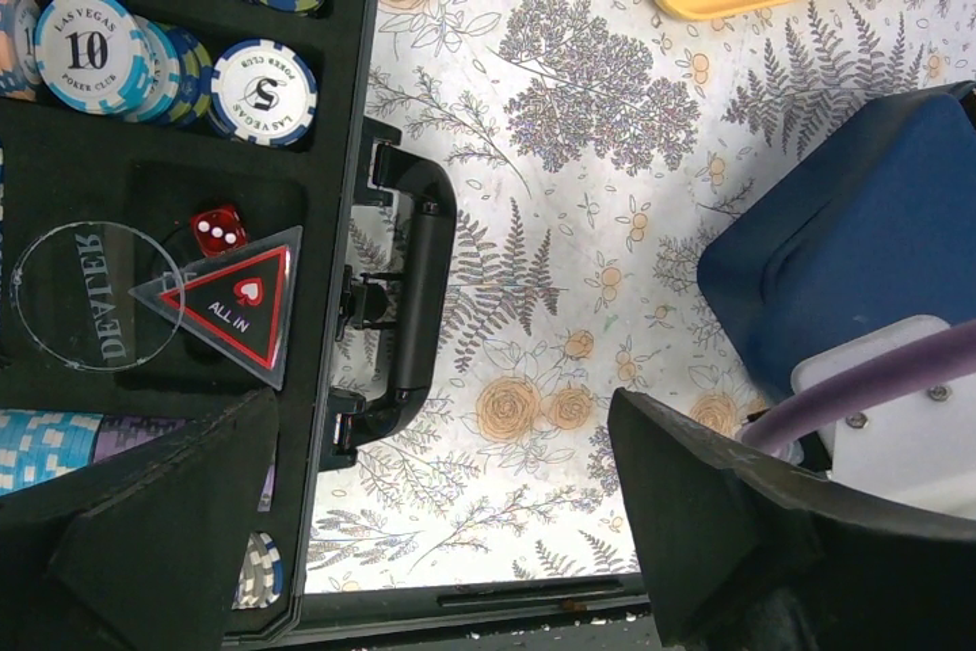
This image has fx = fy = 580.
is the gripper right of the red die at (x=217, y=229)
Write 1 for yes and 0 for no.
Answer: 1
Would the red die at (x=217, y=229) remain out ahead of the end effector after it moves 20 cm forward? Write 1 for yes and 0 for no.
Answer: 0
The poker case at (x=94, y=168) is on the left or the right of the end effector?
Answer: left
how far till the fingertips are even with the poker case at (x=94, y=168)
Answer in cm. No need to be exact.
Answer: 10
